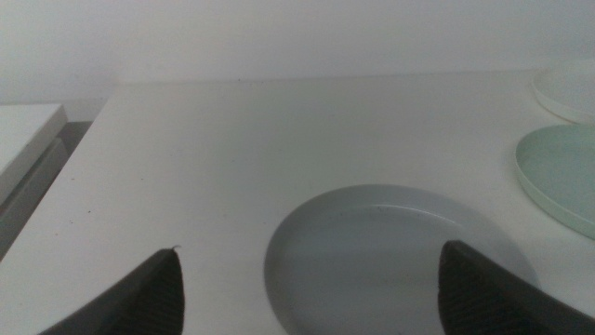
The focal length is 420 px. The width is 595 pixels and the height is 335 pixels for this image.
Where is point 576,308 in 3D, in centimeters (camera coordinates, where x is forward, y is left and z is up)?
(27.9, -18.2, -9.2)

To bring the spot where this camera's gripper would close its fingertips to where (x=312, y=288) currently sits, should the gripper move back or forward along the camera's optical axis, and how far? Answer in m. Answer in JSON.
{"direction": "forward", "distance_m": 0.176}

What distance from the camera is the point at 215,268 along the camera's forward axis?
12.36 inches

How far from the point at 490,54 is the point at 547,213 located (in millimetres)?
331

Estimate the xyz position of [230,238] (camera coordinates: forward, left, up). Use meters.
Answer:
(0.339, 0.058, -0.056)

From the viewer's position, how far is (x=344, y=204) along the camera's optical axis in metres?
0.358

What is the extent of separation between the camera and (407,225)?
347mm

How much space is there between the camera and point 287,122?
50.3 centimetres

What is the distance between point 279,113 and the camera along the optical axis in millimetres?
522

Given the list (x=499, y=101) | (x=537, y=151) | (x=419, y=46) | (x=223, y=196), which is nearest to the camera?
(x=223, y=196)

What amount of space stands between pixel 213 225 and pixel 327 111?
0.235 meters

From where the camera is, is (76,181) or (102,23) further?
(102,23)

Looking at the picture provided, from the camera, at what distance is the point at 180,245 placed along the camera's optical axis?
0.334 m

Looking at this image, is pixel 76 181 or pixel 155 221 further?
pixel 76 181

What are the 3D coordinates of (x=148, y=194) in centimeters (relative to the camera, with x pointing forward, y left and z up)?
(39.0, 14.2, -2.2)

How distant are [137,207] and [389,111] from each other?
0.313 m

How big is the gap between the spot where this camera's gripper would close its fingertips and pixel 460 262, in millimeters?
39

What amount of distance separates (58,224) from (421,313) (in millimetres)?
299

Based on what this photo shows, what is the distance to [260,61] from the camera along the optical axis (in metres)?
0.594

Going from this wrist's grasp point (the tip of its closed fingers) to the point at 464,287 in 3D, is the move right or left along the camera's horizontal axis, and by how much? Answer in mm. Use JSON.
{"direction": "right", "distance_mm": 35}

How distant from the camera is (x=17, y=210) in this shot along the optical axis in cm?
43.9

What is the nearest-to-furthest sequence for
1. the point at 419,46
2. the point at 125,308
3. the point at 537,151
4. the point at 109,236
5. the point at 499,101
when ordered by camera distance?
the point at 125,308 → the point at 109,236 → the point at 537,151 → the point at 499,101 → the point at 419,46

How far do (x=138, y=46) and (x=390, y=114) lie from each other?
1.146 feet

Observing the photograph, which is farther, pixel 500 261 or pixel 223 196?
pixel 223 196

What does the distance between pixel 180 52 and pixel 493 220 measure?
17.55 inches

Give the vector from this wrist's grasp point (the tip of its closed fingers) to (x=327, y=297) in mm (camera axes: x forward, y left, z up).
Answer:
(170, -14, -59)

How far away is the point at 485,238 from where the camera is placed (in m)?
0.327
